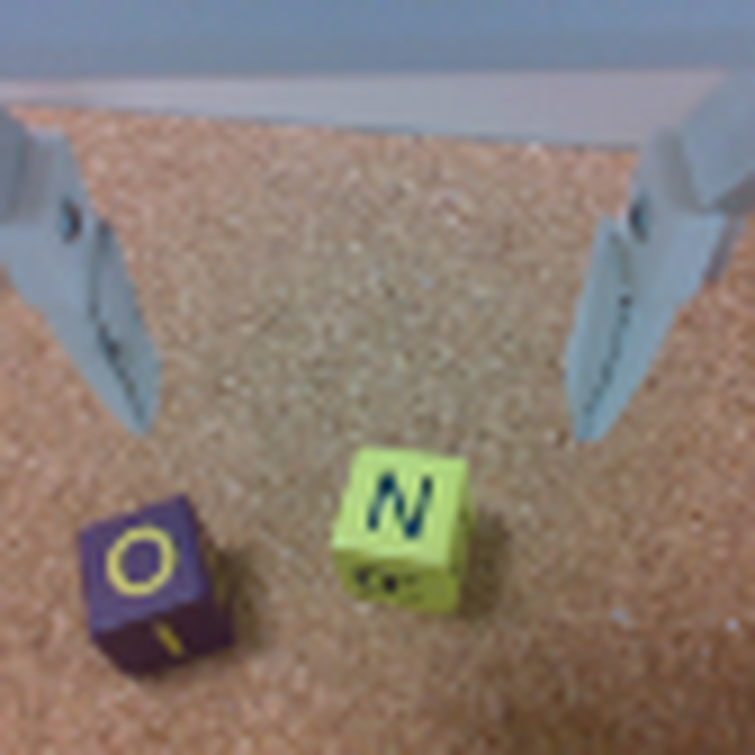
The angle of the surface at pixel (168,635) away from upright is 2°.
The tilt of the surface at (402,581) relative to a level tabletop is 88°.
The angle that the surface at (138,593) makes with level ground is 1°.
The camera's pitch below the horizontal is 53°.
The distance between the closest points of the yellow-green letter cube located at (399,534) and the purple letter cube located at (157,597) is 3.5 centimetres.
